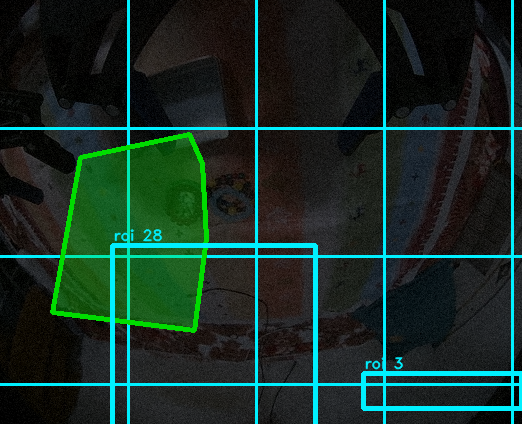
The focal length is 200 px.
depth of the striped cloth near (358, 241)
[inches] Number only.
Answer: 14.7
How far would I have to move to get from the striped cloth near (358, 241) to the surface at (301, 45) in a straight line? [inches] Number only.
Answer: 14.2
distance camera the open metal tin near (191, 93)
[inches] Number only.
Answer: 8.6
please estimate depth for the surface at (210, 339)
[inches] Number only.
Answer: 26.7
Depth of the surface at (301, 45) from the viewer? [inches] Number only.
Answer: 6.9
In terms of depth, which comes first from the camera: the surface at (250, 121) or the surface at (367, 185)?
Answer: surface at (250, 121)
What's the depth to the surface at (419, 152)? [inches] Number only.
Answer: 10.0
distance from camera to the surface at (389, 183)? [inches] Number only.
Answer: 11.7
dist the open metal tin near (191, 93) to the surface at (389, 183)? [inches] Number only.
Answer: 13.5
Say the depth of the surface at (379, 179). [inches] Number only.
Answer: 11.5
